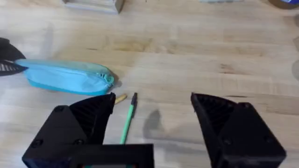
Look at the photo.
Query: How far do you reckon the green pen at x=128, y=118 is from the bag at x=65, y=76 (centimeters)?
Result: Roughly 17.6 cm
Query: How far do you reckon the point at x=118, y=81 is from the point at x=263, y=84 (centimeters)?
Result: Roughly 36.6 cm
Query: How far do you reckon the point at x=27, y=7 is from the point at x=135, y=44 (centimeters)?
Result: Roughly 38.8 cm
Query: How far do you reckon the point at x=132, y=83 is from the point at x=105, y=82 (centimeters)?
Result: Roughly 7.7 cm
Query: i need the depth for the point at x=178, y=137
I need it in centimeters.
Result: Roughly 40.8 cm
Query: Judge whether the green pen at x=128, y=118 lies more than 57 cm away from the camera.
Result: No
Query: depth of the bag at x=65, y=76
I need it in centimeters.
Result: Roughly 39.1 cm
